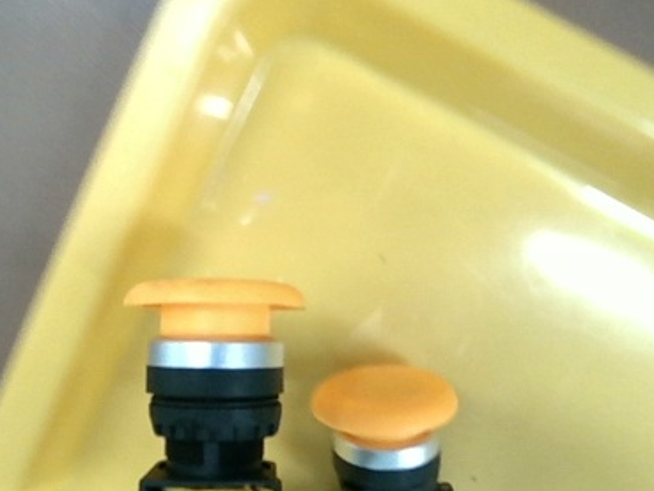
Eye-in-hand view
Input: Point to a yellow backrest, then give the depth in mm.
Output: I can't answer that: there isn't a yellow backrest in the photo.
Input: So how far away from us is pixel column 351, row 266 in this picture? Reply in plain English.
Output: As far as I can tell, pixel column 351, row 266 is 199 mm from the camera.
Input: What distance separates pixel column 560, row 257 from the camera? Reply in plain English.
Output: Pixel column 560, row 257 appears at a camera distance of 204 mm.
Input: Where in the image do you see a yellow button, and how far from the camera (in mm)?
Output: column 213, row 415, 134 mm
